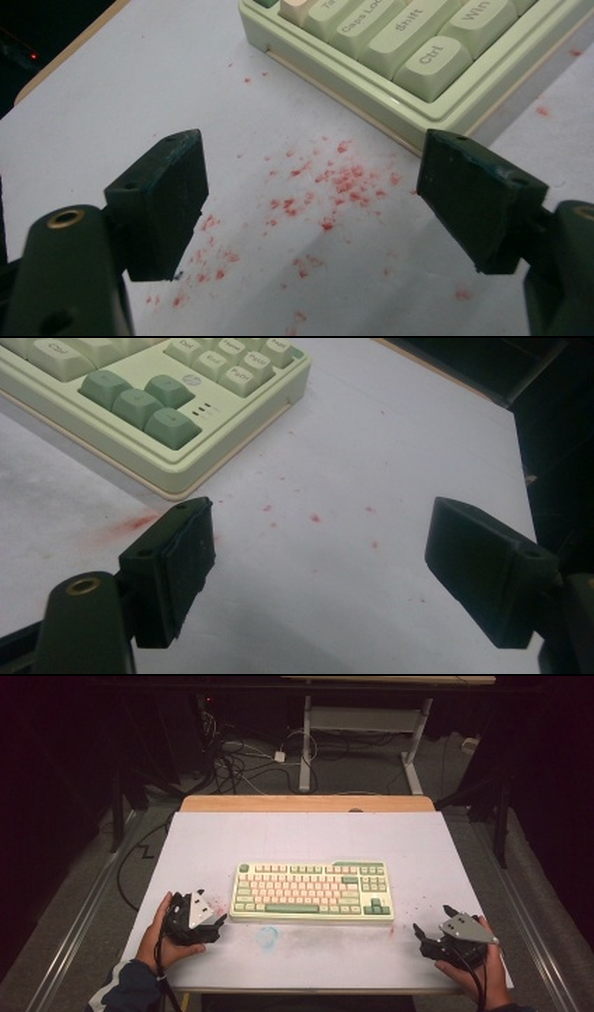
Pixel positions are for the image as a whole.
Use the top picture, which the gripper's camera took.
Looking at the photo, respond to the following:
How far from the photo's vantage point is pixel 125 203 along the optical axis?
0.230 feet

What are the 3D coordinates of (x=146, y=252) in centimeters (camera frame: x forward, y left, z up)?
(7.5, 3.7, -2.1)

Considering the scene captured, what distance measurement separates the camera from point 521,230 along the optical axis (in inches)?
2.98

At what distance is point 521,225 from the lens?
0.246ft

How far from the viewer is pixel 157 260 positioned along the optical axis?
0.249ft

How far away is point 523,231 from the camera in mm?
76

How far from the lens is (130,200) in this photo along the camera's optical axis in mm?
70

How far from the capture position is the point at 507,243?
0.254ft

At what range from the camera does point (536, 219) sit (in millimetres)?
75
